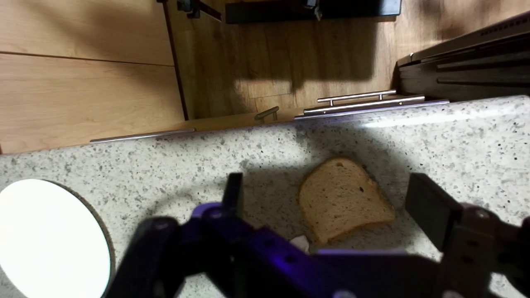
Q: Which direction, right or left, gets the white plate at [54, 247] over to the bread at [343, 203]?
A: Right.
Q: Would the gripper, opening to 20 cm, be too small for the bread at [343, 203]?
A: Nope.
